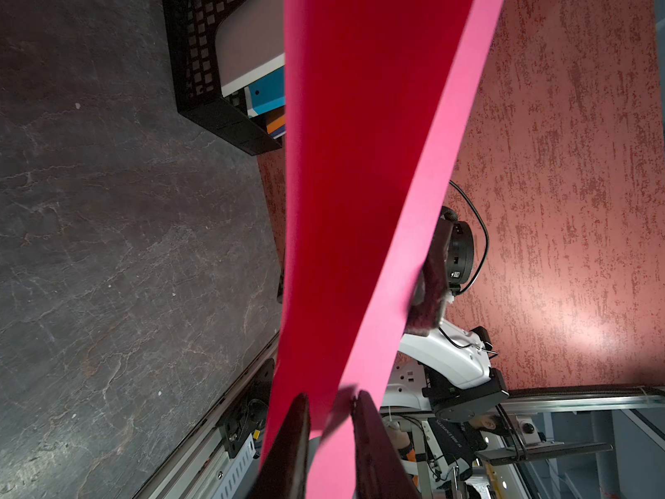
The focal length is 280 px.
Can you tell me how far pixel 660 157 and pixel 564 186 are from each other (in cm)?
19.0

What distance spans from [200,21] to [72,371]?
1.734ft

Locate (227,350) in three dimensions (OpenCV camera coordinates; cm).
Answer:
(-19.4, 17.4, 51.8)

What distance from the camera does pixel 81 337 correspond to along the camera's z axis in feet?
0.970

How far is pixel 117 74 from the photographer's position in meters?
0.387

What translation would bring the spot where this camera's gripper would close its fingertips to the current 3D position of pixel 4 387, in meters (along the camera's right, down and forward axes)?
(-0.276, 0.059, 0.140)

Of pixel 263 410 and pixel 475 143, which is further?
pixel 475 143

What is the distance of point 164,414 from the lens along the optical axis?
0.374m

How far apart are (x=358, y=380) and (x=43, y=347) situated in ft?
1.077

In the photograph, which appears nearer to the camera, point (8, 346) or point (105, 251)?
point (8, 346)

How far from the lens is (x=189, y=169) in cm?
49.8

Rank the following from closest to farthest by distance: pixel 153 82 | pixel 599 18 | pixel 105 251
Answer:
pixel 105 251 < pixel 153 82 < pixel 599 18

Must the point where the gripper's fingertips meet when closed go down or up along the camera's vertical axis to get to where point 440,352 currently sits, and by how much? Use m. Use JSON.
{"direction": "down", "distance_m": 0.075}

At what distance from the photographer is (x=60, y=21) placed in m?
0.324

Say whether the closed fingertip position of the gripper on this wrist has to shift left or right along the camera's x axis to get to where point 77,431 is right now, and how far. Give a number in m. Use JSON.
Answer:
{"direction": "left", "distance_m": 0.255}

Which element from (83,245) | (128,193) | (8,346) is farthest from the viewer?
(128,193)

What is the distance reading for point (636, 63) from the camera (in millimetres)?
606

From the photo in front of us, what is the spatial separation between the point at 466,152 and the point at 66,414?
827 mm

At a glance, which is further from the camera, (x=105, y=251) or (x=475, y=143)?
(x=475, y=143)

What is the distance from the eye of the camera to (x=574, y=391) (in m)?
0.724

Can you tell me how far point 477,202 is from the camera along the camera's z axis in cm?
71.3

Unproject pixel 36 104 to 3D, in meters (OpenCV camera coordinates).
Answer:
(-0.307, -0.141, 0.289)

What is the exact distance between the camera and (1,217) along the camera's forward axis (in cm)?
25.1

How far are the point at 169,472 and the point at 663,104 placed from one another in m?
1.122

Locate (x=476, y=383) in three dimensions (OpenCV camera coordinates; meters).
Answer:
(0.199, 0.172, 0.387)

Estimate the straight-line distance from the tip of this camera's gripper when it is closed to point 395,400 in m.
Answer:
0.410

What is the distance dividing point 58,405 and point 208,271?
10.18 inches
